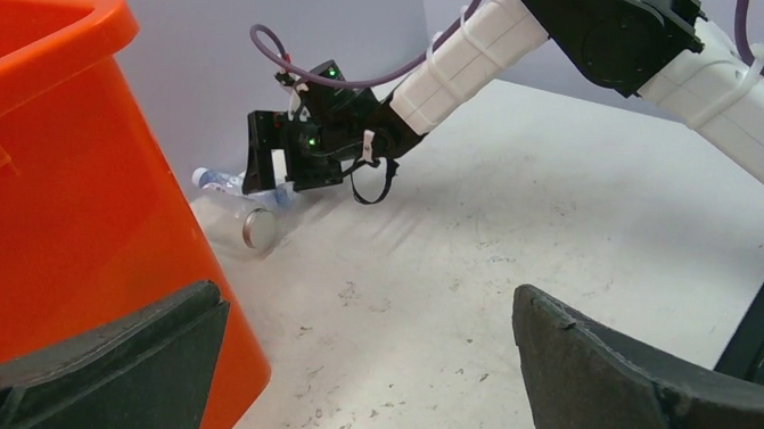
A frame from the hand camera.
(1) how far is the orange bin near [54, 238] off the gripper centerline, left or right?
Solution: 19.2 centimetres left
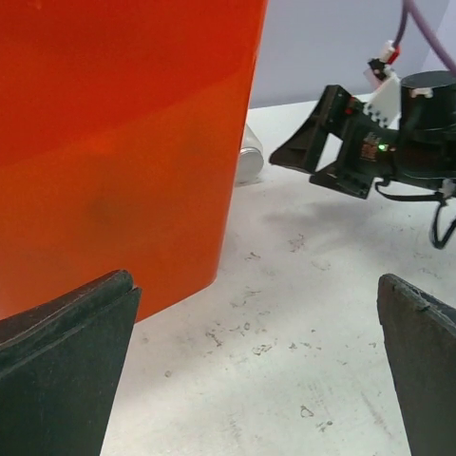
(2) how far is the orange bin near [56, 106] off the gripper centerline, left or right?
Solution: 11.8 centimetres left
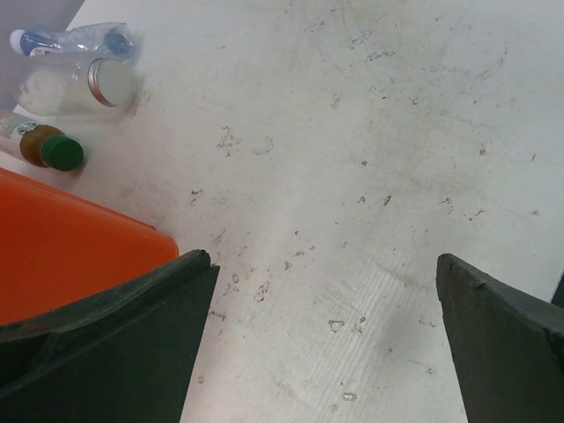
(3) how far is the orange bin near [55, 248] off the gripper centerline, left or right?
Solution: 19.5 centimetres left
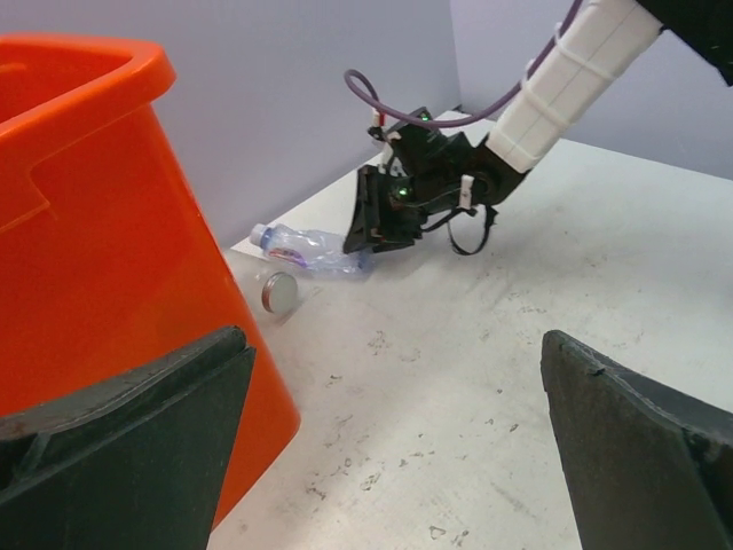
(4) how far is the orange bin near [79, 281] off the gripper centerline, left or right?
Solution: 19.1 centimetres left
